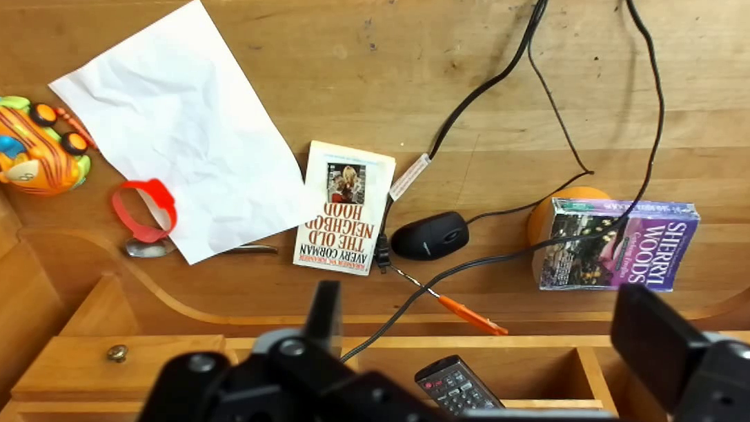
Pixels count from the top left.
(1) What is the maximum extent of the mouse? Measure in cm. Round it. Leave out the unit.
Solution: 11
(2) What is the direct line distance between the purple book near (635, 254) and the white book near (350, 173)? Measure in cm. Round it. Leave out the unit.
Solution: 36
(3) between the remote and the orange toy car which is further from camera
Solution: orange toy car
